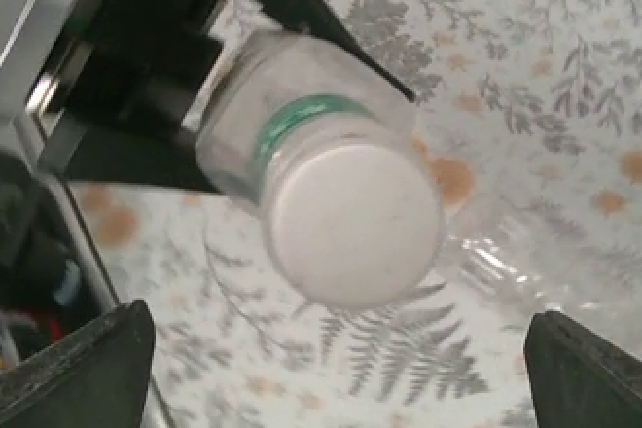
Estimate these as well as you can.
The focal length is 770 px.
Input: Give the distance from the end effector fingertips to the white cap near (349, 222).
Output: 25 millimeters
